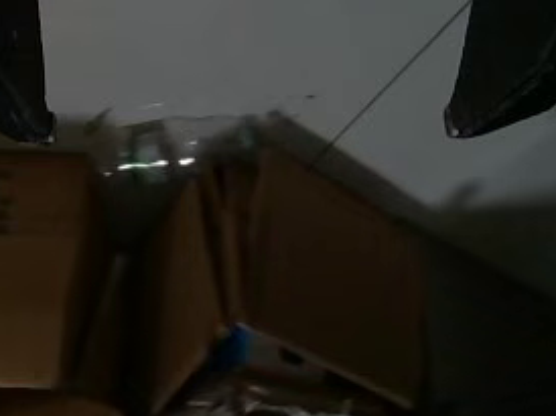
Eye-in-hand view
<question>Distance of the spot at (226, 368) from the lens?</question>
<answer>86.9 centimeters.</answer>
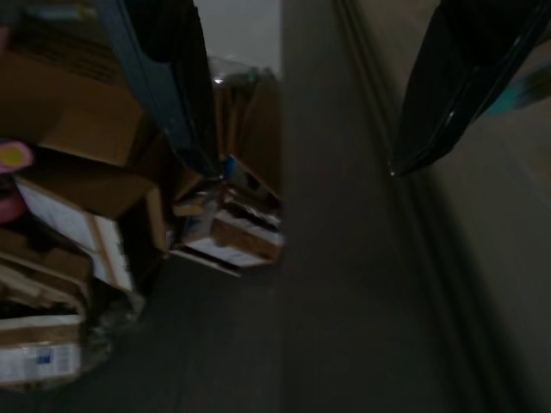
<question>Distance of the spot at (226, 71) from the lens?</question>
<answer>83.2 centimeters.</answer>
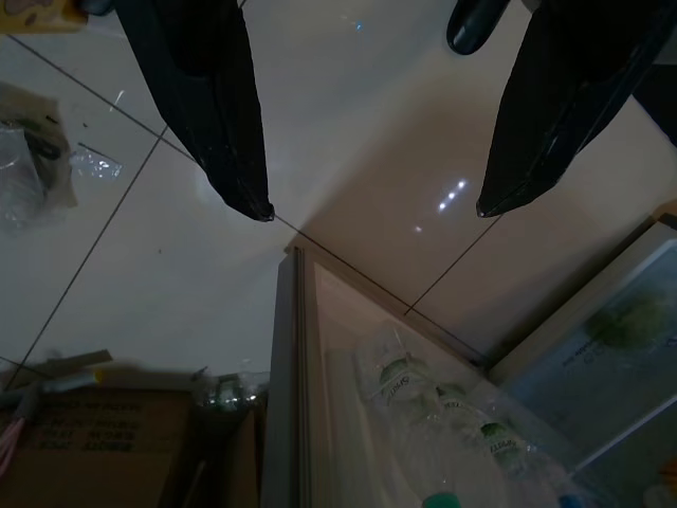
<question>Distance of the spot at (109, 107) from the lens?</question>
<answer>65.0 centimeters.</answer>
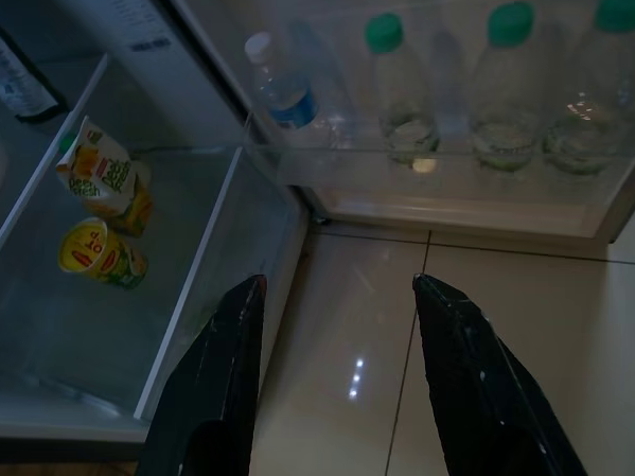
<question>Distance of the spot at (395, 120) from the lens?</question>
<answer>45.3 centimeters.</answer>
